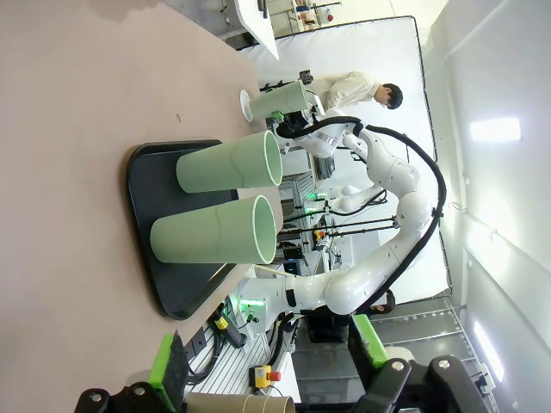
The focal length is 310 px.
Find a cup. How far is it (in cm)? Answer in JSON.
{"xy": [230, 232], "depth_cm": 35.3}
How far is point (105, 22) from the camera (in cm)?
32.4
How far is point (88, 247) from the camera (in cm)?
29.5
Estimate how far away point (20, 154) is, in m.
0.22
